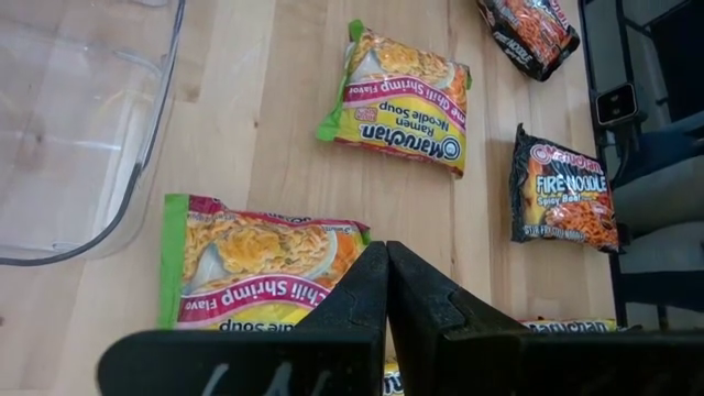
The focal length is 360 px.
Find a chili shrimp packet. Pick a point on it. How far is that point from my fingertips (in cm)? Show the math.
Where the fingertips would meet: pixel (388, 263), depth ≈ 11.0 cm
Chili shrimp packet: pixel (397, 116), depth ≈ 29.7 cm
Forward = object depth − fingertip depth = 29.7 − 11.0 = 18.7 cm
Right of the fingertips ≈ 2.5 cm
Down from the fingertips ≈ -9.0 cm
Straight-line distance = √(forward² + right² + down²) = √(18.7² + 2.5² + (-9.0)²) = 20.9 cm
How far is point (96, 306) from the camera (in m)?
0.219
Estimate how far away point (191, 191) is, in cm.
25.5
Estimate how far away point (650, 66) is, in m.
2.407
